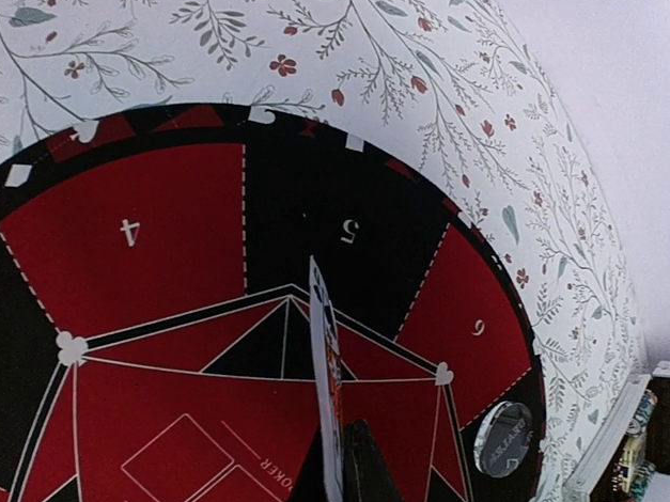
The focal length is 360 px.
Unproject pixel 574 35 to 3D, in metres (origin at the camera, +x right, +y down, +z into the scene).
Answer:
(0.266, -0.239, 0.294)

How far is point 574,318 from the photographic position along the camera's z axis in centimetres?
29.7

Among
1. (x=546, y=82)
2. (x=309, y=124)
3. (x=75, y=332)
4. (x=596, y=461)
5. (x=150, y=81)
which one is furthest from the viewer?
(x=546, y=82)

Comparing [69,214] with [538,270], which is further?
[538,270]

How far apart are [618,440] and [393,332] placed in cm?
32.9

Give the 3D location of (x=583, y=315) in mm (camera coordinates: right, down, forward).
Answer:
(253, 67, 308)

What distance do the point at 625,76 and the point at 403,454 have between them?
0.422 meters

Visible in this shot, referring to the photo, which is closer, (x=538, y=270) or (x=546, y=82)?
(x=538, y=270)

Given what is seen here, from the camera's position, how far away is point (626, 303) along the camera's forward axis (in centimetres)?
36.9

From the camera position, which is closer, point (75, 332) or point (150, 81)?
point (75, 332)

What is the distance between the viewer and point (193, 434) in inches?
5.86

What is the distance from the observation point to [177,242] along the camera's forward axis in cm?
16.0

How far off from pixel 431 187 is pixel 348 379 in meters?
0.131

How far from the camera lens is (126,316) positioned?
14.5 cm

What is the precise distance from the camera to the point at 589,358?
0.307 m

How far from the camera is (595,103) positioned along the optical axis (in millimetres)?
320

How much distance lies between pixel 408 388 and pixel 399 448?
38 millimetres

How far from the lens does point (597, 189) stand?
1.191 ft

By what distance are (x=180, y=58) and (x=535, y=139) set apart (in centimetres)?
31.5

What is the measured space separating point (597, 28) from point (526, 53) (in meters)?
0.094

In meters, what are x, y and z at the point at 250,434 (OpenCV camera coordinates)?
(-0.041, 0.090, 0.160)

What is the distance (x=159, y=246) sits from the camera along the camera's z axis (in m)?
0.156

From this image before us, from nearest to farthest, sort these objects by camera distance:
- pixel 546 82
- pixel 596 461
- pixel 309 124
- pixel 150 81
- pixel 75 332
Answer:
pixel 75 332 → pixel 150 81 → pixel 309 124 → pixel 596 461 → pixel 546 82
